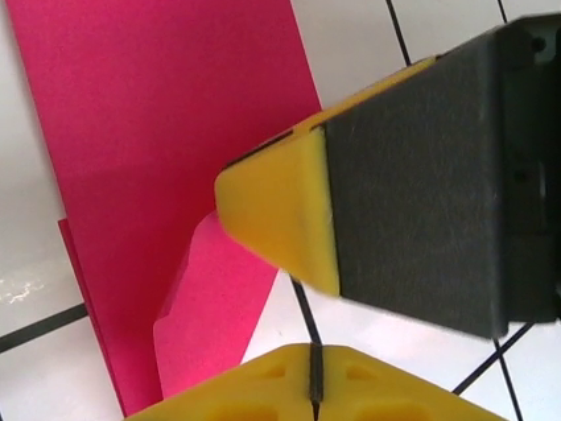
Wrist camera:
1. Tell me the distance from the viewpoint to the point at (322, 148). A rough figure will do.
0.10 metres, roughly.
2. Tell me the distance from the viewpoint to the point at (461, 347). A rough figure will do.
0.24 metres, roughly.
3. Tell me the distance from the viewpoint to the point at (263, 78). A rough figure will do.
0.20 metres, roughly.
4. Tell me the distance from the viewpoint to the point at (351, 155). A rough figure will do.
0.10 metres, roughly.
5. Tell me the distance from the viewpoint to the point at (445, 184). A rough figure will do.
0.10 metres, roughly.
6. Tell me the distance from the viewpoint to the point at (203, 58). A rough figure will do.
0.18 metres, roughly.
